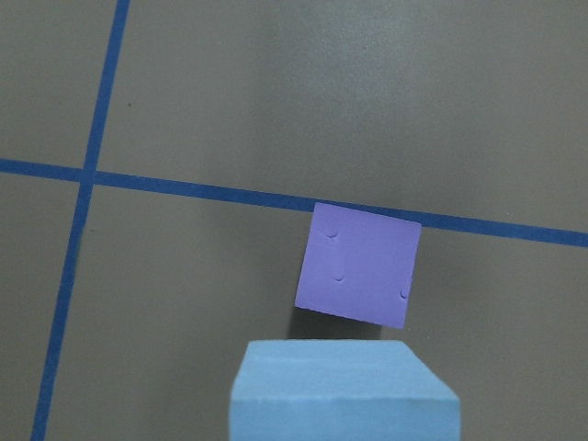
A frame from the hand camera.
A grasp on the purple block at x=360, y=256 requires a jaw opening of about 2.4 inches.
